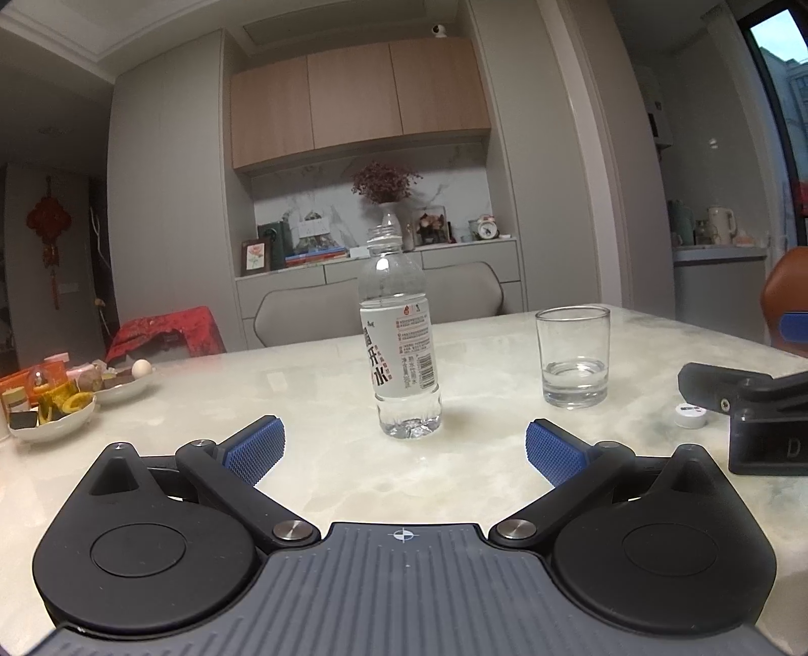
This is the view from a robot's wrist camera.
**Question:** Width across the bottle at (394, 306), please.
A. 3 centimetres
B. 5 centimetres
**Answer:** B

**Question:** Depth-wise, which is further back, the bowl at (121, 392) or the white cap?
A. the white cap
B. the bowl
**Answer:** B

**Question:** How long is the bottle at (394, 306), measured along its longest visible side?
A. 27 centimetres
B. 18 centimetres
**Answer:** B

